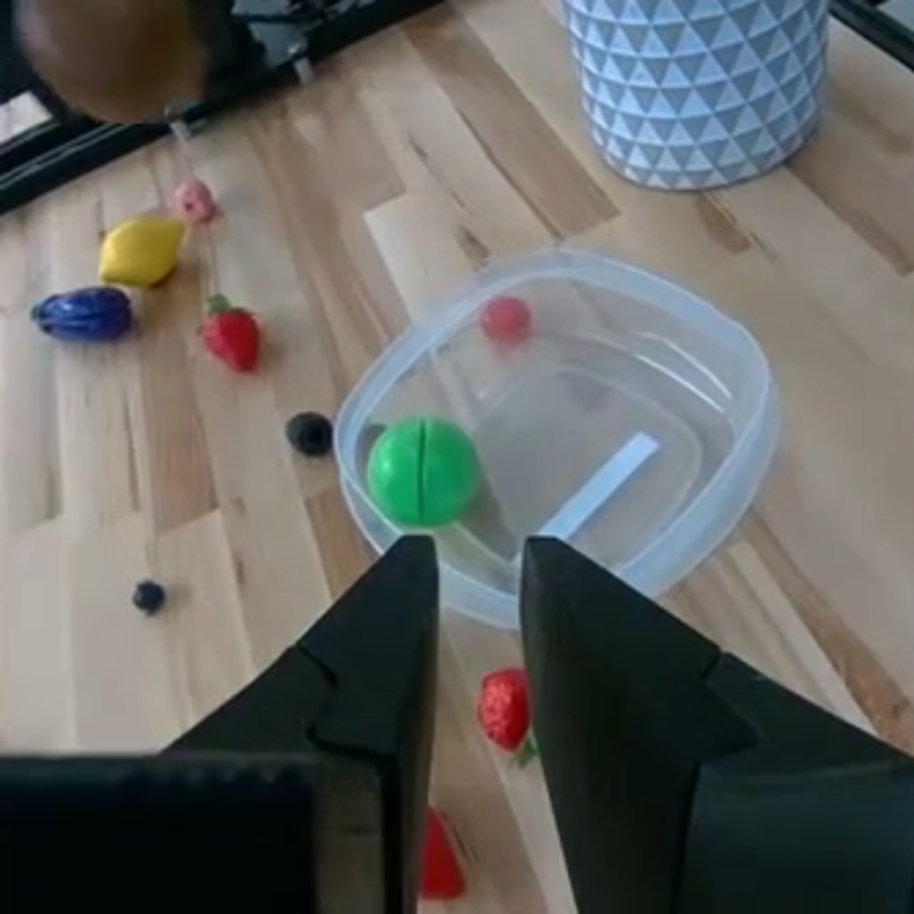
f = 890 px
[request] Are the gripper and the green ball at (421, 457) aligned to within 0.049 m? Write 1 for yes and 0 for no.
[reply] 0
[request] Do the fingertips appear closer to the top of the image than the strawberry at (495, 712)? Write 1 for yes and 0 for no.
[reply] 1.
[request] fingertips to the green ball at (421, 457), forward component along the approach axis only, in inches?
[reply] 10.0 in.
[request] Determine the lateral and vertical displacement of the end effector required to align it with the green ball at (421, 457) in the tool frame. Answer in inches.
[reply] Left: 0.3 in, down: 3.3 in.
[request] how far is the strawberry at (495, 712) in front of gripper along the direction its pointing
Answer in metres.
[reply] 0.179 m.
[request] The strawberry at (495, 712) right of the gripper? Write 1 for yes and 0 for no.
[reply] 1
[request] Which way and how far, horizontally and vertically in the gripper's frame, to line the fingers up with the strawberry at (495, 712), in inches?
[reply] Right: 0.8 in, down: 6.2 in.
